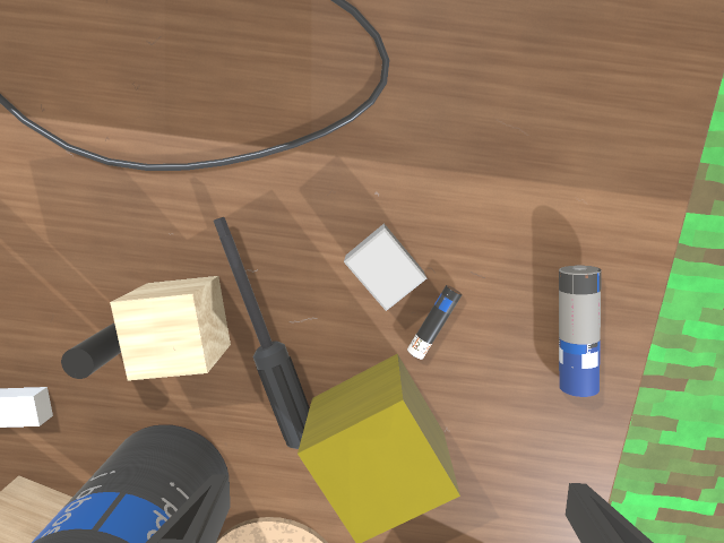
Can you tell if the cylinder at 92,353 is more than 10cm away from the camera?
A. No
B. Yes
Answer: B.
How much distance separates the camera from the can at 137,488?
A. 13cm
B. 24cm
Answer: B.
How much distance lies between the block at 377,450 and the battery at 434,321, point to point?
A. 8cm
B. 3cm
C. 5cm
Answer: A.
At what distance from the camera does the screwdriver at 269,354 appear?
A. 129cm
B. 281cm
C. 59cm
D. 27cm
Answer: D.
